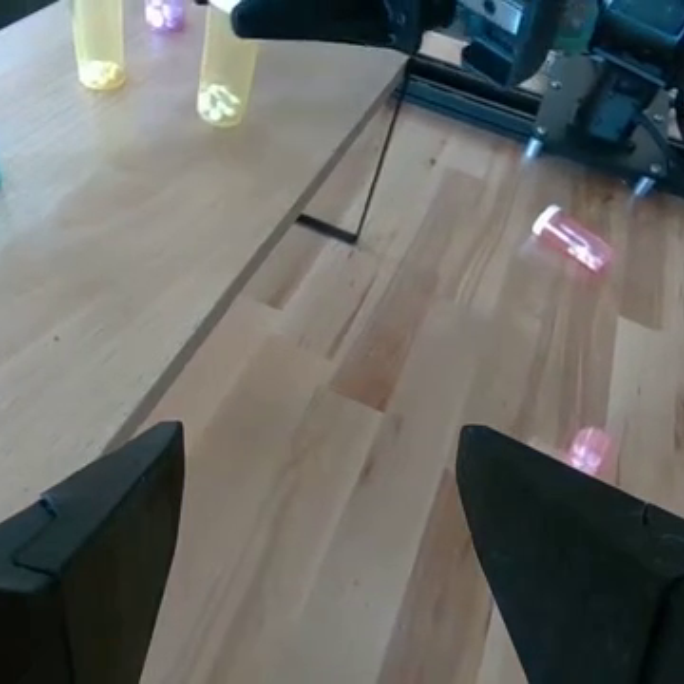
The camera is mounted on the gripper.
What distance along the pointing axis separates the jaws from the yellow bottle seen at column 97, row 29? 0.218 m.
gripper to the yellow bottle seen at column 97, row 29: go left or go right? Left.
